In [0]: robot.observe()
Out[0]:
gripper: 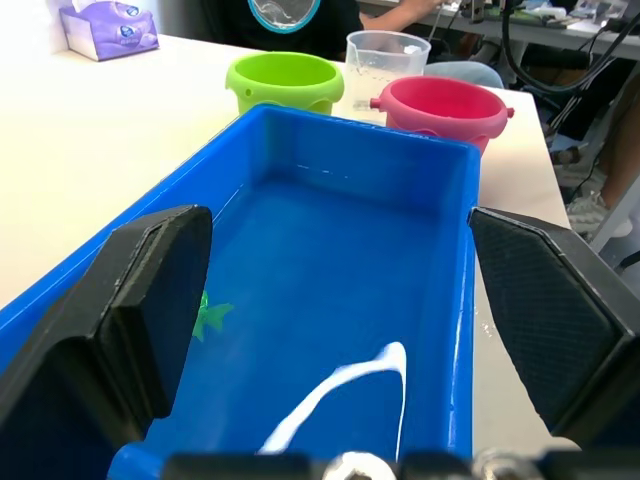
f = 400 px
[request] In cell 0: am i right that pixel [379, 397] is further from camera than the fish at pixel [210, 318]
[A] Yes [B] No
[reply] B
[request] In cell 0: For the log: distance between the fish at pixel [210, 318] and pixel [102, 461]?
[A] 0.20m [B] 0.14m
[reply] A
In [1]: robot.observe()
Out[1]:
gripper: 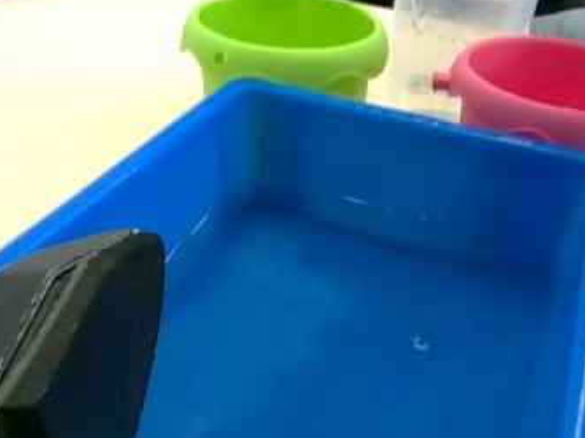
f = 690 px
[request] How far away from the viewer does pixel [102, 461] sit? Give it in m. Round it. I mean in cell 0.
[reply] 0.06m.
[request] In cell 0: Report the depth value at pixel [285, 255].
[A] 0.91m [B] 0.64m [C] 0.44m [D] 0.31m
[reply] D
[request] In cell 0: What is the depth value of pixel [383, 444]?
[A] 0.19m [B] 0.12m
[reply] A
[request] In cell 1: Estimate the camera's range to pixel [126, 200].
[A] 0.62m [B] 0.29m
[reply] B
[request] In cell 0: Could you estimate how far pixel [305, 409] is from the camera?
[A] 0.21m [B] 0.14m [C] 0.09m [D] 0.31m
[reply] A
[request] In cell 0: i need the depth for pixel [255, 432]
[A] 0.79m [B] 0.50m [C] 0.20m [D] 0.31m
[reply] C
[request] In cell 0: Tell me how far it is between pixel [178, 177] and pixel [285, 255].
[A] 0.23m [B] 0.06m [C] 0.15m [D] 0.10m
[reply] D
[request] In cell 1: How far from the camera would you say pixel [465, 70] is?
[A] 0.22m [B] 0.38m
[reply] B
